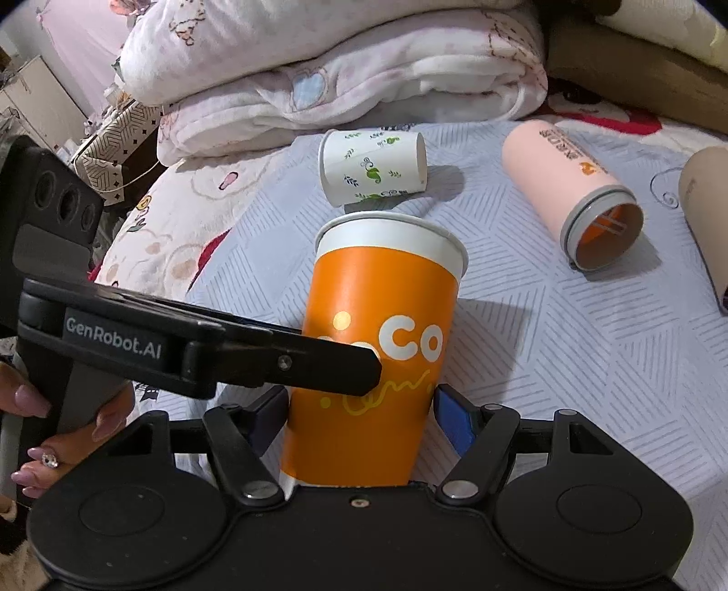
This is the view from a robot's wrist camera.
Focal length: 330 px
camera to the spot at pixel (x=358, y=43) longer than camera to the pink tumbler at (x=573, y=191)? Answer in JSON.

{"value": true}

distance from camera to the spot at pixel (x=387, y=54)? In centimetres, please. Answer in JSON.

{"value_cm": 28.3}

Estimate how far from the lens the spot at pixel (x=120, y=211) is. In centimetres, please. Answer in JSON.

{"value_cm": 100.5}

Please estimate how far the spot at pixel (x=358, y=43) lies from the pink tumbler at (x=573, y=191). In centimetres, please. Answer in JSON.

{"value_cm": 30.5}

Give me the depth of the spot at pixel (x=204, y=174). In centimetres, please. Answer in JSON.

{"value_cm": 51.3}

Which is nearer to us in this shot, the spot at pixel (x=294, y=439) or the spot at pixel (x=216, y=302)? Answer in JSON.

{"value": "spot at pixel (x=294, y=439)"}

